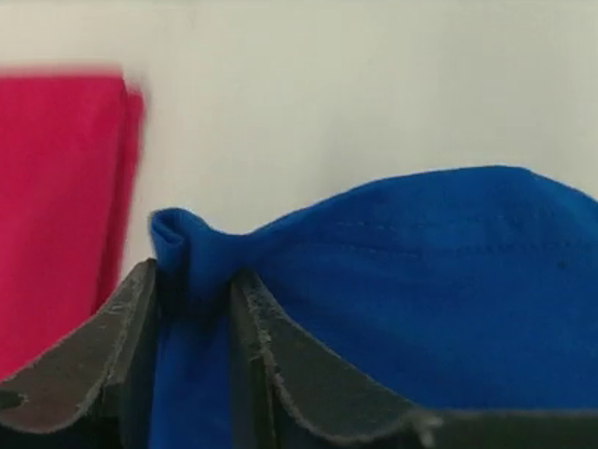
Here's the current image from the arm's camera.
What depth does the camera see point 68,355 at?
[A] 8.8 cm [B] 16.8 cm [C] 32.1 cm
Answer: A
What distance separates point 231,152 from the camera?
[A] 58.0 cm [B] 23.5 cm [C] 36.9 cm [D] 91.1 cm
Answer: C
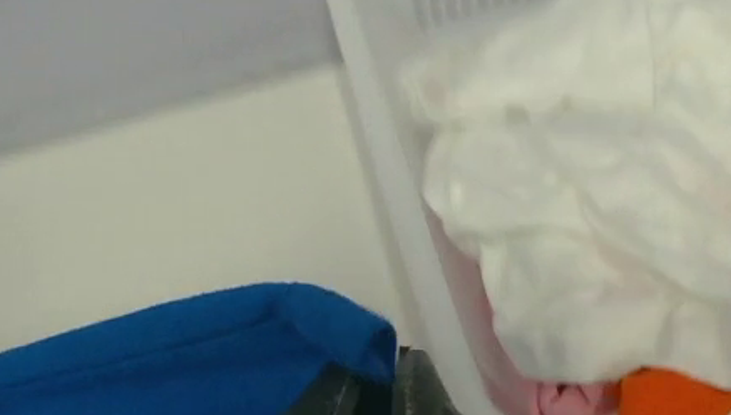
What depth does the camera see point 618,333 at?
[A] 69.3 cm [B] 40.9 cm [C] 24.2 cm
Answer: C
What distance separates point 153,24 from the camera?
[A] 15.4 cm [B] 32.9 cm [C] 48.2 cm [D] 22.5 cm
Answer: C
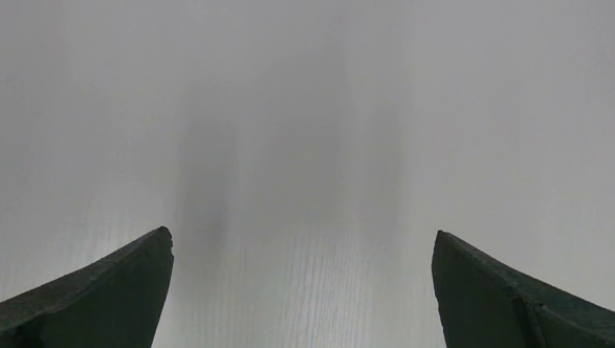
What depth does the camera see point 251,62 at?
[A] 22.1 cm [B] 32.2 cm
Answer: B
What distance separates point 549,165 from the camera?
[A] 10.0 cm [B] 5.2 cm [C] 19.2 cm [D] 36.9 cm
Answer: D
